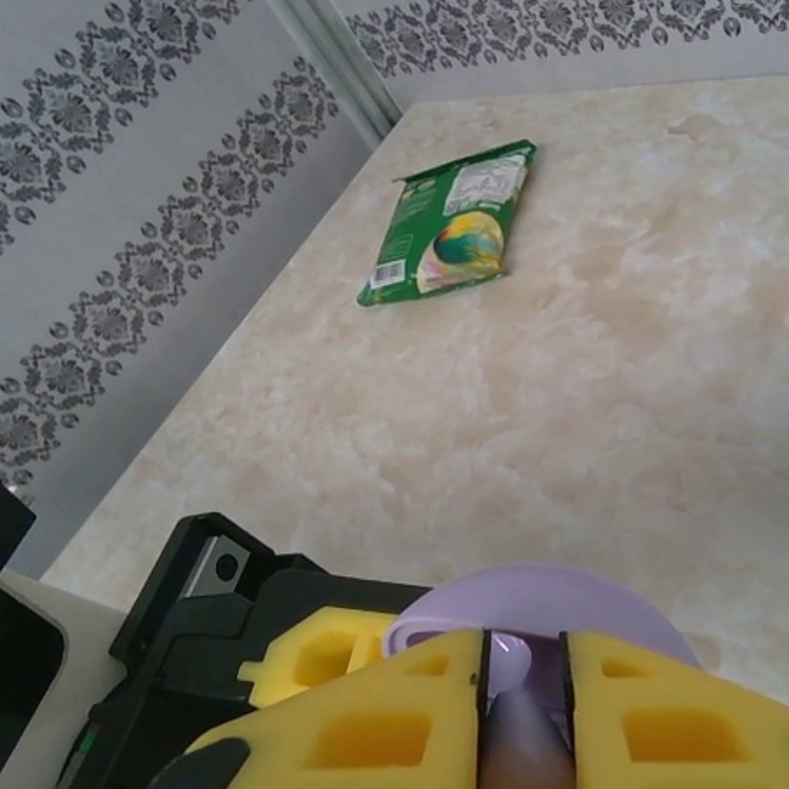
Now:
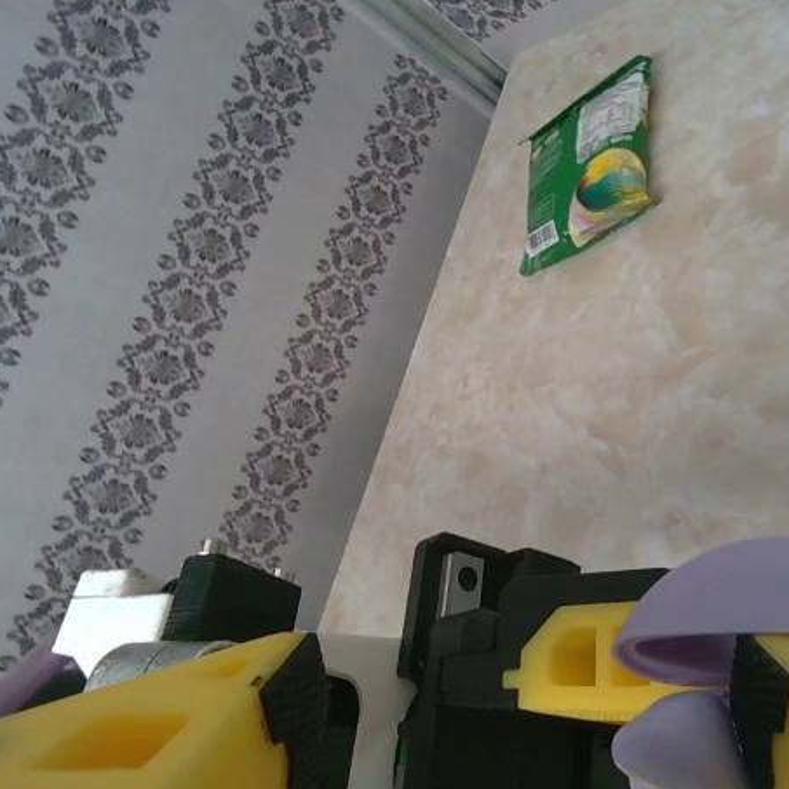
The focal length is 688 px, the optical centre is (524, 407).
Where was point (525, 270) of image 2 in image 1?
[363, 300]
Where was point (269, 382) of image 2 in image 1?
[40, 331]
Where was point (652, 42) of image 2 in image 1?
[541, 135]
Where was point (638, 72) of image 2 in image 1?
[521, 154]
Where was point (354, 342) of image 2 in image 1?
[158, 319]
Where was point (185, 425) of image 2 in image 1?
out of view
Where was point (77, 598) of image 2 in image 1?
out of view
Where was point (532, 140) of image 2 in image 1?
[407, 181]
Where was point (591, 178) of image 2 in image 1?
[451, 232]
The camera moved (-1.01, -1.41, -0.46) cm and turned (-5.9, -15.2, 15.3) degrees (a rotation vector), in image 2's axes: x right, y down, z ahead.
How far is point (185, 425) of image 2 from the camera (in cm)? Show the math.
In image 1: out of view, so can't triangulate
Depth by eye ≈ 62.5 cm
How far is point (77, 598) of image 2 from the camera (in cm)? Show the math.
In image 1: out of view, so can't triangulate
Depth by eye ≈ 13.3 cm
